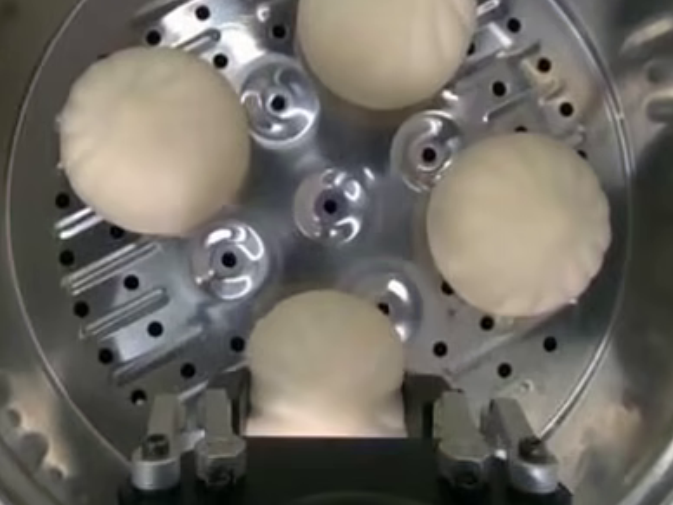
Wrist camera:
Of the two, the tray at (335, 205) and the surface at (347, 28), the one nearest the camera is the surface at (347, 28).
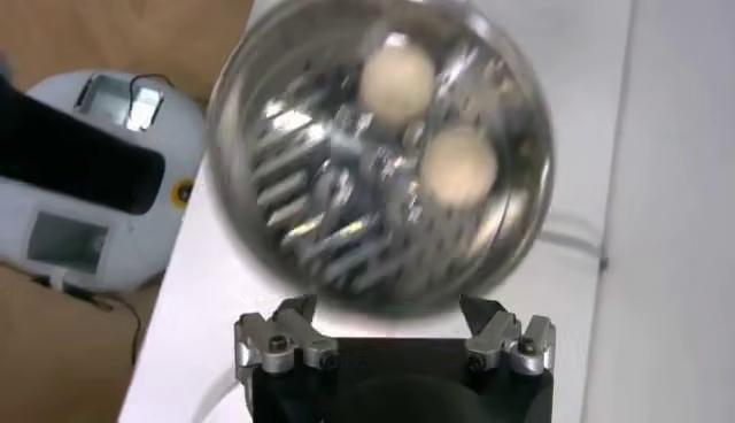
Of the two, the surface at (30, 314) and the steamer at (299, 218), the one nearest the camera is the steamer at (299, 218).
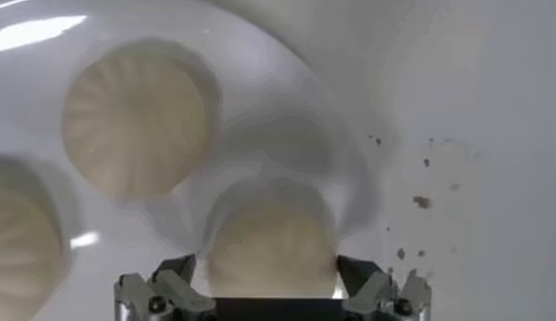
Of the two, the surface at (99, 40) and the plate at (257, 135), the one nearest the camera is the surface at (99, 40).
